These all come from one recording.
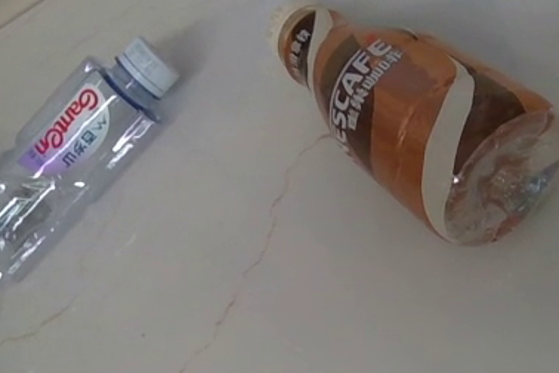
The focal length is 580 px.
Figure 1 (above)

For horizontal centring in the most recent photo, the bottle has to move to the left.
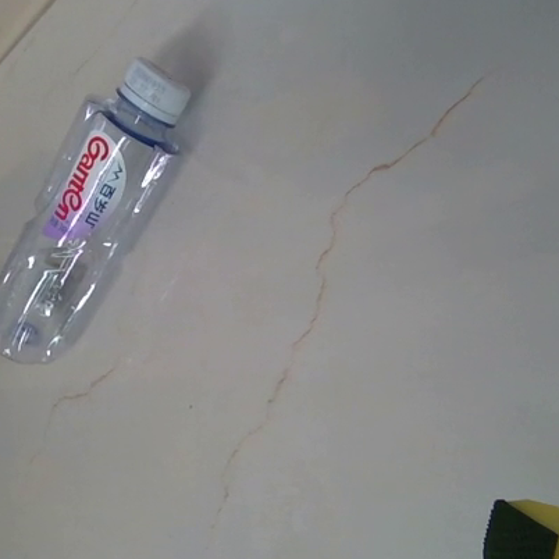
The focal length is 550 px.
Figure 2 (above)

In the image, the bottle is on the left.
